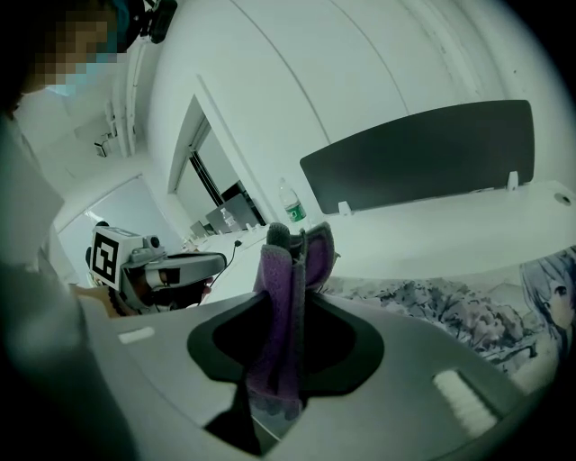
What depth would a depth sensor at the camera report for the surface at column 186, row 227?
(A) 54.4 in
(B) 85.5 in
(B) 85.5 in
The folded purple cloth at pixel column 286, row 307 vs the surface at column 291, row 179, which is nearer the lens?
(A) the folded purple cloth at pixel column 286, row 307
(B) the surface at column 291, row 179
(A) the folded purple cloth at pixel column 286, row 307
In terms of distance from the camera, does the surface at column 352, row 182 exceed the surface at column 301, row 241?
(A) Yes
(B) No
(A) Yes
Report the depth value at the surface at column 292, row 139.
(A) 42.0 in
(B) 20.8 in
(B) 20.8 in
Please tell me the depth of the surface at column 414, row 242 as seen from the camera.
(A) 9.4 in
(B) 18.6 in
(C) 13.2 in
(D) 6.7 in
(A) 9.4 in
